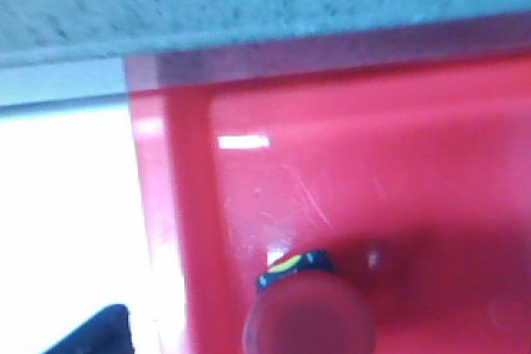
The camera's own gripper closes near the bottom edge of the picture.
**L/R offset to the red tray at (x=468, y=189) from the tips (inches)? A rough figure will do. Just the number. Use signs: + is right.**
2

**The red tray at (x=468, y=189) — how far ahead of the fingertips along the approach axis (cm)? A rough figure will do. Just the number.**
14

